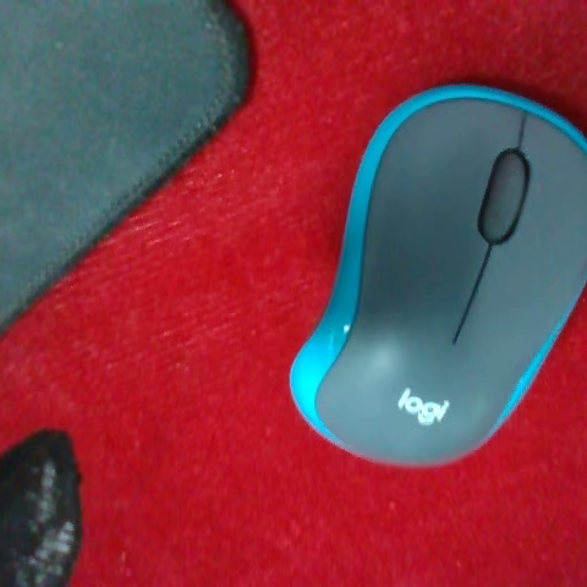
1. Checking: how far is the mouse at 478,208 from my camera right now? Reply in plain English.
Somewhere near 161 millimeters.
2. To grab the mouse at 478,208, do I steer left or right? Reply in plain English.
The answer is right.
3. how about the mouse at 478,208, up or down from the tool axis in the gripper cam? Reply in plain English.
Looks like up.
